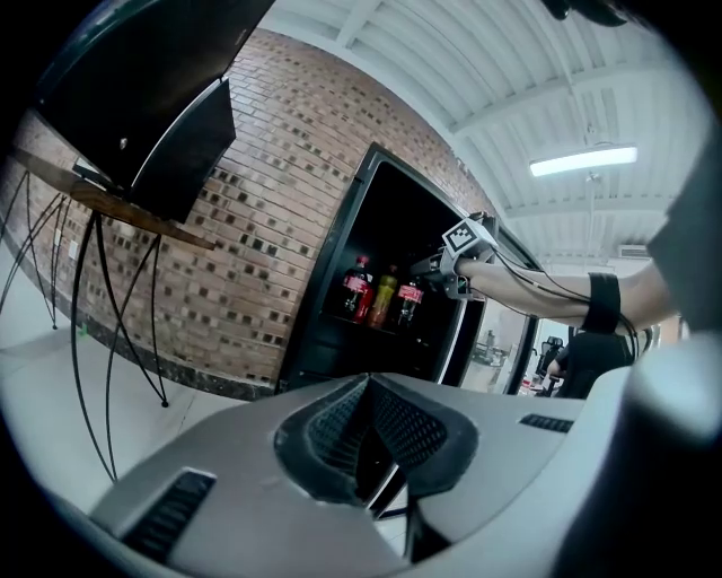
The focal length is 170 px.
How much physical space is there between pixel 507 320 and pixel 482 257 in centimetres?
32.2

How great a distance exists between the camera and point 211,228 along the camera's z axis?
0.631 metres

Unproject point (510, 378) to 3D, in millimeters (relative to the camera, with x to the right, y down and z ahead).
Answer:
(527, 332, 454)

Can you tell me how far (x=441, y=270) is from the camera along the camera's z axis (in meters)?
0.332

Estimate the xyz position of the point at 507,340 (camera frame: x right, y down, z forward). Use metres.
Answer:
(0.504, 0.190, 0.480)

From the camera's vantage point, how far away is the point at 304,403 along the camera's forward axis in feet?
0.232

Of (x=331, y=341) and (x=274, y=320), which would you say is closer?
(x=331, y=341)

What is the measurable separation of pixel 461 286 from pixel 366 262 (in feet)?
0.796

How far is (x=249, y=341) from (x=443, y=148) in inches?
90.52

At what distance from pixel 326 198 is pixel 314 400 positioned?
0.996 m

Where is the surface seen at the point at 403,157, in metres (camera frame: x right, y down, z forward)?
(0.309, -1.011, 1.128)

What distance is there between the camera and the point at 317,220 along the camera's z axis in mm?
871

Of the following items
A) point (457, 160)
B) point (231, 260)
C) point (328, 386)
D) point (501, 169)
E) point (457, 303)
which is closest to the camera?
point (328, 386)

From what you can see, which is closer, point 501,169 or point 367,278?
point 367,278

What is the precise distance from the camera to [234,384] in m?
0.684

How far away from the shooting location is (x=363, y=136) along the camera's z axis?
3.143 feet

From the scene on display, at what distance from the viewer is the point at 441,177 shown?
1.355 meters

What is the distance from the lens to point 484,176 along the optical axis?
1795 mm

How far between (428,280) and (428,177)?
1.325 m

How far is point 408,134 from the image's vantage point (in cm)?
115.1

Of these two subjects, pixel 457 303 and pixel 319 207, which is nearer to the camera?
pixel 457 303

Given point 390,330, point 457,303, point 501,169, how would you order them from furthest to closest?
point 501,169 → point 390,330 → point 457,303

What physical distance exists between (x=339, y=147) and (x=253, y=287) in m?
0.964
